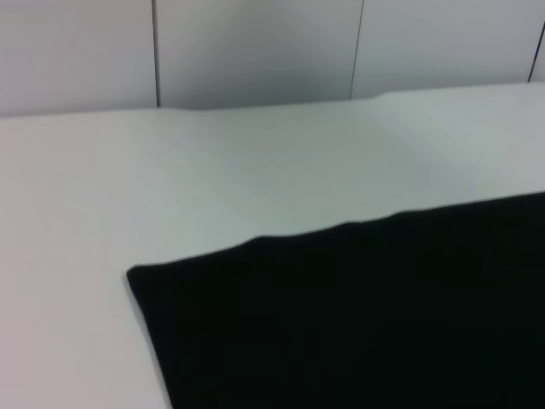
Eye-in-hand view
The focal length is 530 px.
Find the distance between the black shirt at column 390, row 330 and the camera. [metres] 0.400 meters
What's the camera's distance to the point at column 478, row 394? [metres] 0.352 meters
What's the camera depth reading for the point at column 386, row 382? [metres] 0.356 meters
Estimate the distance from the camera to the point at column 340, row 138. [metres] 0.740 meters
